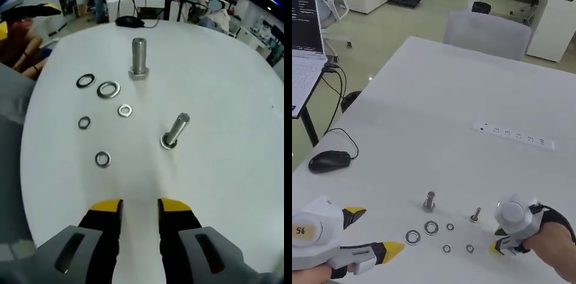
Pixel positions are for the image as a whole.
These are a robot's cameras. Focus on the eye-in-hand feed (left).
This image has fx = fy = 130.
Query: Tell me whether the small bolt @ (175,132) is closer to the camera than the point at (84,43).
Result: Yes
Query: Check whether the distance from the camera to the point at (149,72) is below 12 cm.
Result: No
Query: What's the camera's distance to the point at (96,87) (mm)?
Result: 176 mm
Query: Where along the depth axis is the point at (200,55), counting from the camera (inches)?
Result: 9.0 in
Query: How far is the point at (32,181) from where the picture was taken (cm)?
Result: 12.2 cm
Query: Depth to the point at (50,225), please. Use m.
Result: 0.104 m
